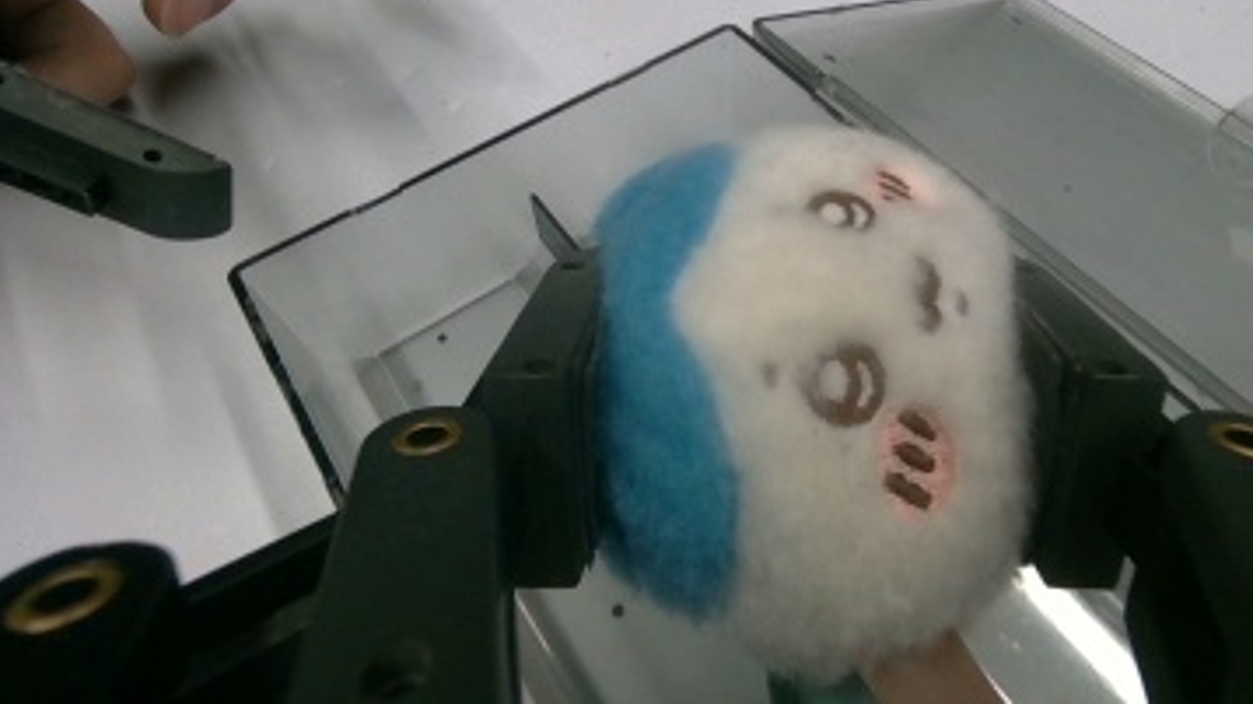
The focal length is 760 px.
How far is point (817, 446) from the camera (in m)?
0.08
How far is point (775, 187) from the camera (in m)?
0.09
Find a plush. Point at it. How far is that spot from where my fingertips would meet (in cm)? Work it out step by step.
Where the fingertips would meet: at (789, 341), depth ≈ 11.2 cm
Plush: at (810, 394), depth ≈ 7.7 cm
Forward = object depth − fingertip depth = 7.7 − 11.2 = -3.5 cm
Right of the fingertips ≈ -0.1 cm
Down from the fingertips ≈ 0.3 cm
Straight-line distance = √(forward² + right² + down²) = √((-3.5)² + (-0.1)² + 0.3²) = 3.5 cm
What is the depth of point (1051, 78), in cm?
23.8
